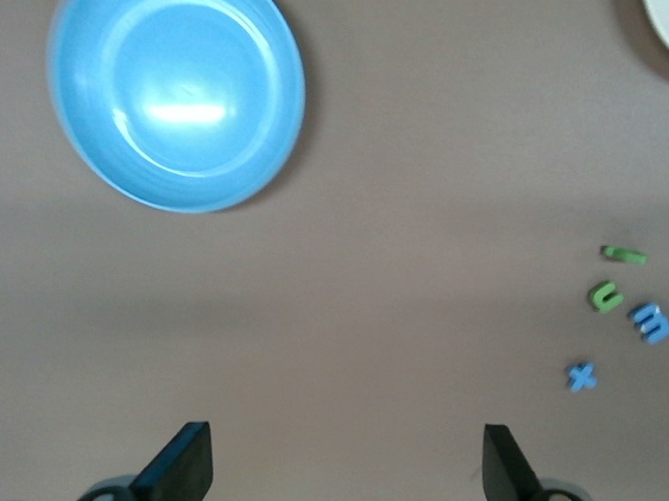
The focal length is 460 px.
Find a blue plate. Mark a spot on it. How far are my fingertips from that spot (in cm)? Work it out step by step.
Where the fingertips would meet: at (346, 449), depth ≈ 16.4 cm
Blue plate: at (177, 86), depth ≈ 38.3 cm
Ahead = object depth - fingertip depth = 38.3 - 16.4 = 21.9 cm
Right of the fingertips ≈ -15.6 cm
Down from the fingertips ≈ -22.1 cm
Total distance = √(ahead² + right² + down²) = √(21.9² + (-15.6)² + (-22.1)²) = 34.8 cm
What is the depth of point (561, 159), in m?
0.404
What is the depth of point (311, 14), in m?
0.375
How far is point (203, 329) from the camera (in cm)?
43.8
